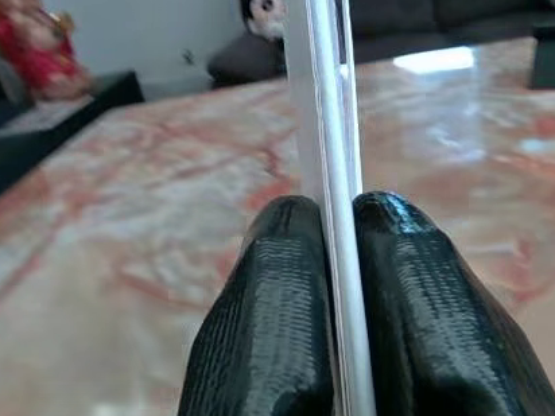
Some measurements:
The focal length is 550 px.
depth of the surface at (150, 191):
58 centimeters
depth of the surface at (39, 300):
43 centimeters
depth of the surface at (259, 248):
7 centimeters
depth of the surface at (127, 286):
42 centimeters
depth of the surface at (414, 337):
6 centimeters
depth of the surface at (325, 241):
8 centimeters
